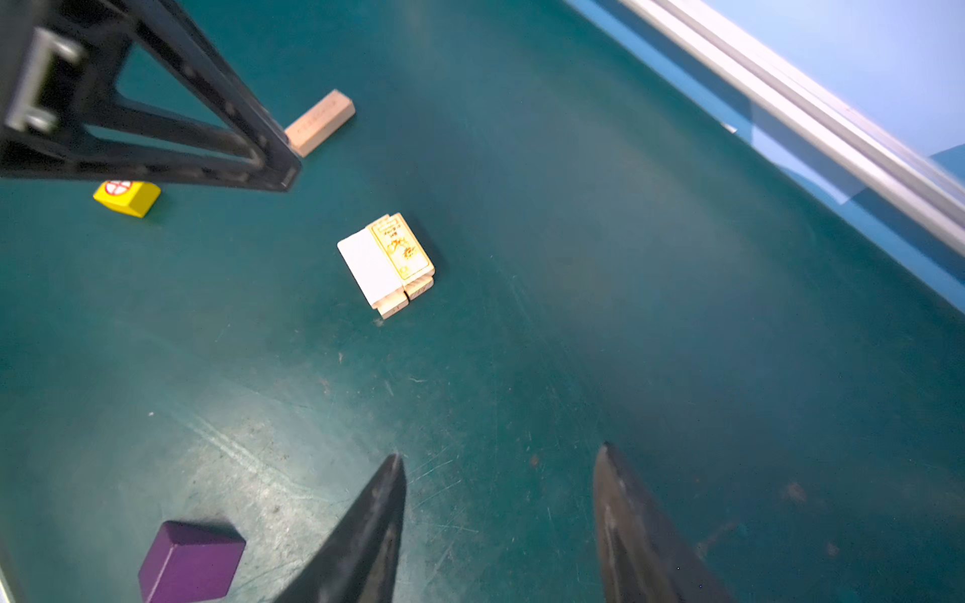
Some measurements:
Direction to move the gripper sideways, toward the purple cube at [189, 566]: left.
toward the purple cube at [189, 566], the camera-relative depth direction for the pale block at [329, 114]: closer
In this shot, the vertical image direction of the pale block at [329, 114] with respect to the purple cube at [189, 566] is up.
